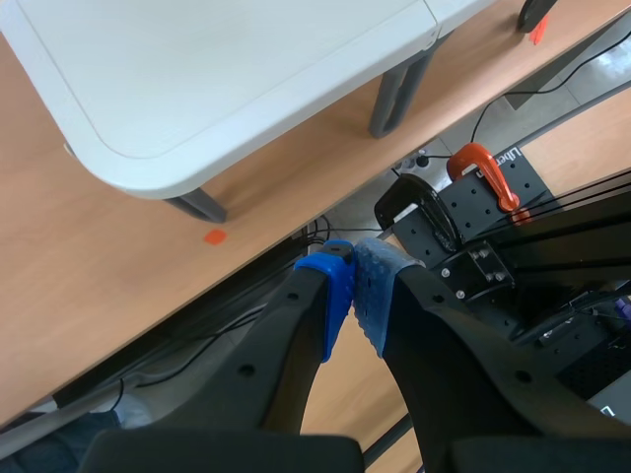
<question>Give an estimate of the distance between the surface at (105, 331) and the surface at (91, 264).</question>
<answer>9 cm</answer>
<question>Which of the surface at (420, 322) and the surface at (107, 353) is at the front, depth-wise?</question>
<answer>the surface at (420, 322)</answer>
<question>I need to know: is the surface at (401, 38) nearer the camera than the surface at (91, 264) is?</question>
<answer>yep</answer>
<question>Checking: how far is the surface at (105, 331) from my camera right now?</question>
<answer>48 cm</answer>
<question>Report the depth value at the surface at (360, 91).</question>
<answer>51 cm</answer>
<question>If I drew a straight line from the surface at (338, 169) to the surface at (107, 353), how long would it be?</question>
<answer>37 cm</answer>
